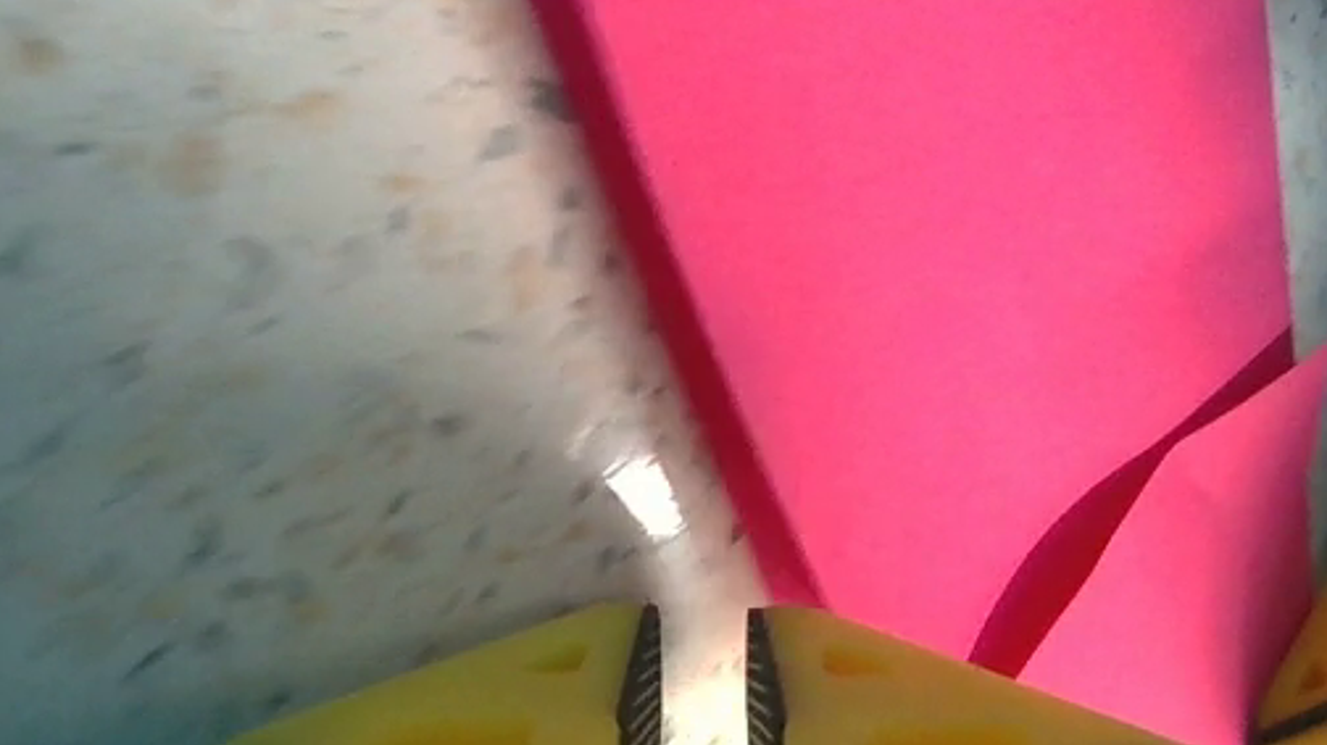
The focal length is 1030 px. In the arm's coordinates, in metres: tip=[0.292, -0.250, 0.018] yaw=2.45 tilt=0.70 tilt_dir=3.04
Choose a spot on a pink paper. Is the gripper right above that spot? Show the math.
Pink paper: pixel (1172, 638)
Going straight down, the gripper lands at: (667, 632)
Offset right in the image ≈ 0.086 m
Offset up in the image ≈ -0.024 m
Image right, in the arm's axes = (cos(yaw), sin(yaw)) = (cos(2.45), sin(2.45)) = (-0.770, 0.638)
Image up, in the arm's axes = (-sin(yaw), cos(yaw)) = (-0.638, -0.770)
Move = offset right · image right + offset up · image up = 0.086 · (-0.770, 0.638) + (-0.024) · (-0.638, -0.770) = (-0.051, 0.073) m
Target = tip + move = (0.292, -0.250) + (-0.051, 0.073) = (0.241, -0.177) m
Length of the move = √((-0.051)² + 0.073²) = 0.089 m
Lined up (within 0.02 m)? 0.089 ≥ 0.02, so no
